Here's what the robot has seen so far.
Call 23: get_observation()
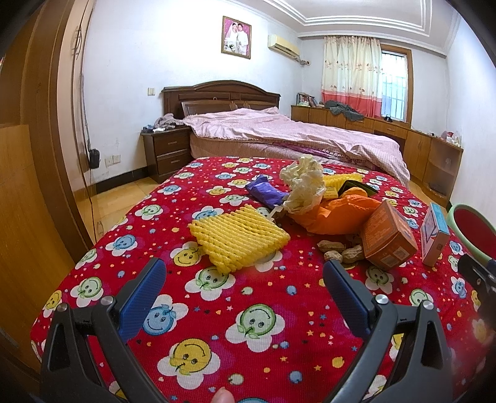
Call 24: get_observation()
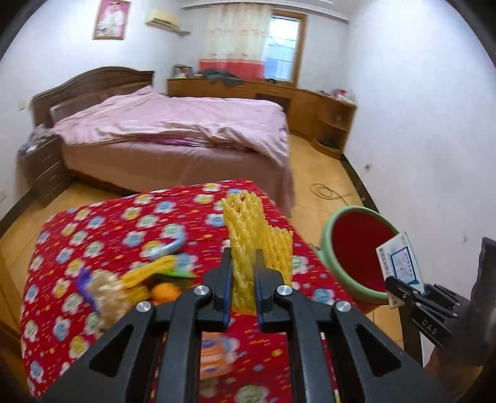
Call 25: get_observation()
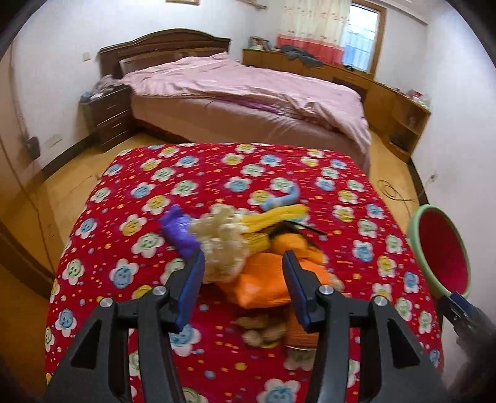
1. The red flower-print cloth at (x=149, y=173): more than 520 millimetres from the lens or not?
no
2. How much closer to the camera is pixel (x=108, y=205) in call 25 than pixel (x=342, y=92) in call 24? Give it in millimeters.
1818 millimetres
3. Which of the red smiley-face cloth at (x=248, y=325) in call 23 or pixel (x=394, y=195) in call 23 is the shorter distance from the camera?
the red smiley-face cloth at (x=248, y=325) in call 23
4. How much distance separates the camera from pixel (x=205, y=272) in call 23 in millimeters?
163 millimetres
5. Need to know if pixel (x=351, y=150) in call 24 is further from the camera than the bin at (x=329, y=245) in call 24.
yes
